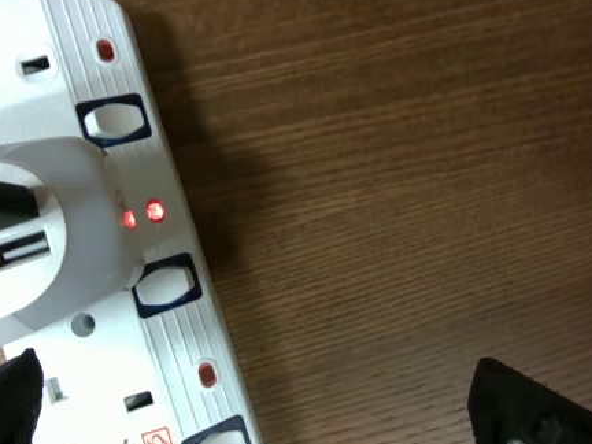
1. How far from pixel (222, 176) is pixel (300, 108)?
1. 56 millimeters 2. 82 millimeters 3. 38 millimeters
3
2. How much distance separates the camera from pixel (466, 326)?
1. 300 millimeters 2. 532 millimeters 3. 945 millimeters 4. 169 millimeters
4
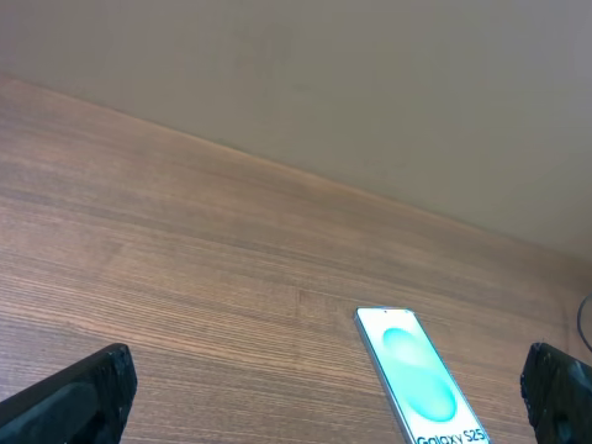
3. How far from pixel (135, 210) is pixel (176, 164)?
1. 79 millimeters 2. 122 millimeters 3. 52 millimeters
2
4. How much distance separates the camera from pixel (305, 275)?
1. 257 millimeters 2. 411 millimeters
2
